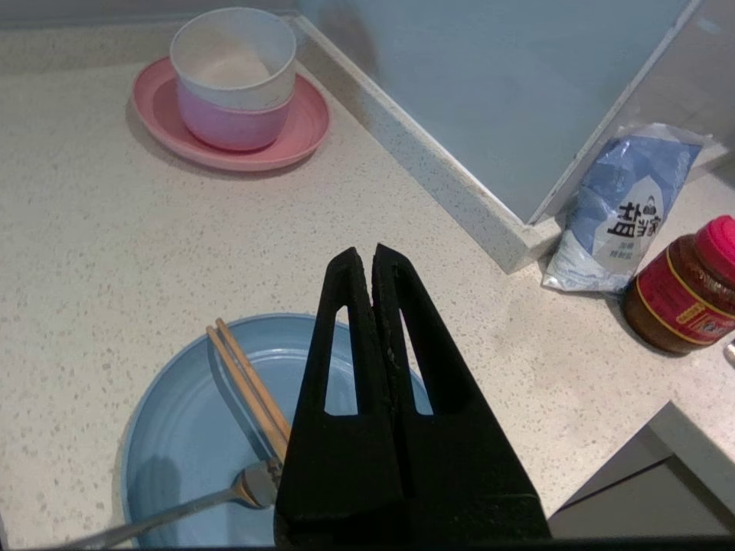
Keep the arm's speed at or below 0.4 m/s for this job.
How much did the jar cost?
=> Can't tell from the photo.
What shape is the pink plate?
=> The pink plate is round.
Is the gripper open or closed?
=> The gripper looks closed, with its fingertips nearly touching.
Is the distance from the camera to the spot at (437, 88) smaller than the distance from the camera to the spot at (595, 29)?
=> No
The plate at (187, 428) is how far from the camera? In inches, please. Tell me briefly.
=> In this image, the depth of the plate at (187, 428) is roughly 11 in.
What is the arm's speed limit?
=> 0.4 m/s
